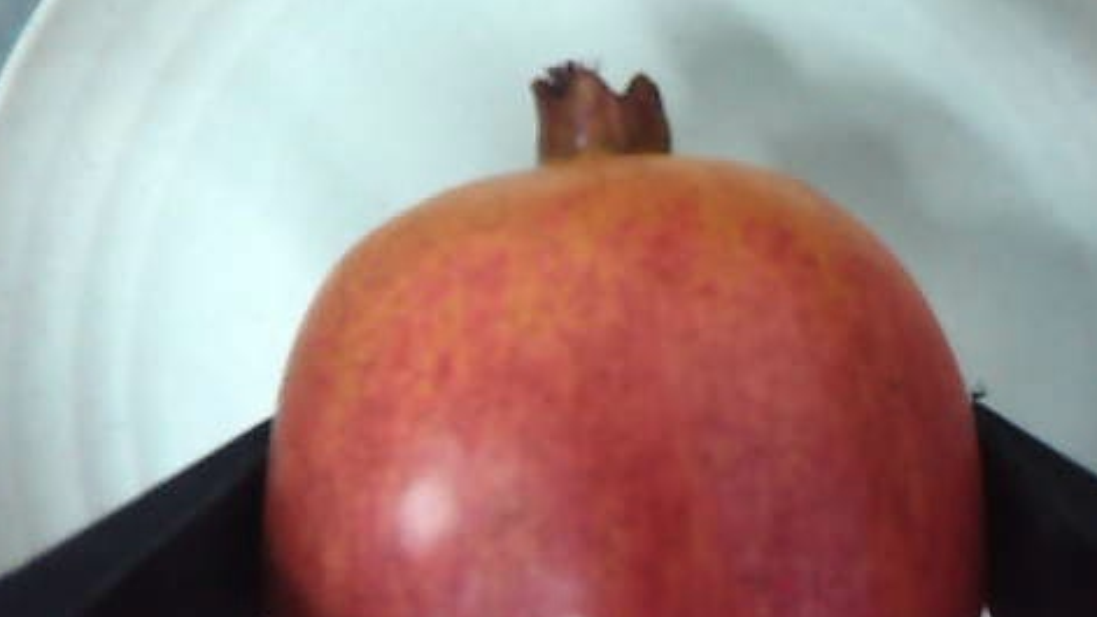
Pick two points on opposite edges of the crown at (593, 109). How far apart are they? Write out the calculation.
True size ≈ 1.4 cm
Edge pixels: (536, 115), (661, 104)
Size in pixels = √((661 - 536)² + (115 - 104)²) = 125 px
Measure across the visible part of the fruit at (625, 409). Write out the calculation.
True size ≈ 6.7 cm
Edge pixels: (278, 409), (970, 409)
Size in pixels = 970 - 278 = 692 px
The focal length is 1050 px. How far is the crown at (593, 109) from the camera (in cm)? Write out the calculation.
Distance from the camera = focal length × true size / size in pixels = 1050 × 1.4 / 125 = 11.8 cm
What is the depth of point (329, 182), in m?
0.172
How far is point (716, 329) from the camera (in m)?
0.089
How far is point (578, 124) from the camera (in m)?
0.114
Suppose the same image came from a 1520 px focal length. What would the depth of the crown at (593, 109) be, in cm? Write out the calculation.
Distance from the camera = focal length × true size / size in pixels = 1520 × 1.4 / 125 = 17.0 cm
